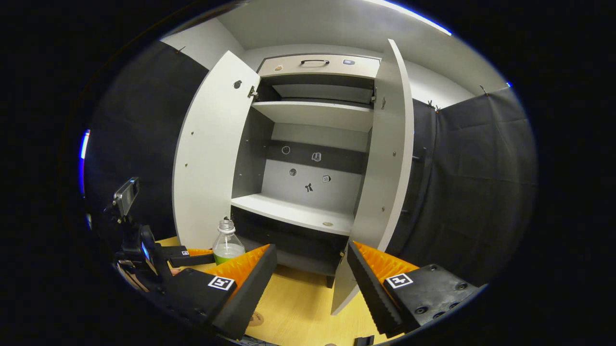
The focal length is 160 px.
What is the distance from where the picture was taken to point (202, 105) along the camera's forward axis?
302 mm

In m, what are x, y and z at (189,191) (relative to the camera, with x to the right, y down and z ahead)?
(-0.333, 0.048, 0.333)

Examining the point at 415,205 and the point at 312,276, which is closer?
the point at 312,276

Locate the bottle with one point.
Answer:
(228, 245)

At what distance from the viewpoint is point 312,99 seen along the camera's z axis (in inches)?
27.76

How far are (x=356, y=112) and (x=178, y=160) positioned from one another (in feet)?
1.826

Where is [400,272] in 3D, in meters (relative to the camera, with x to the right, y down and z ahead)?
(0.064, 0.075, 0.073)

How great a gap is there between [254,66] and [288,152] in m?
0.503

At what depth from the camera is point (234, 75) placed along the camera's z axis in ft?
1.183

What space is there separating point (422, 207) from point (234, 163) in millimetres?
1180

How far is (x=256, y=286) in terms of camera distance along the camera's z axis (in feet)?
0.255

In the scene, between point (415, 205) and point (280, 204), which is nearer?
point (280, 204)

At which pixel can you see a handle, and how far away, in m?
[315,61], 0.454 m

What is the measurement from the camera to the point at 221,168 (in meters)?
0.453

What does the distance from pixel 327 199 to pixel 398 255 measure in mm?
875

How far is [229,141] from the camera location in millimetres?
461

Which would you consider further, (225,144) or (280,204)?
(280,204)

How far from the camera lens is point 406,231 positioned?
35.51 inches

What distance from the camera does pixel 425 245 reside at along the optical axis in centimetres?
72.0
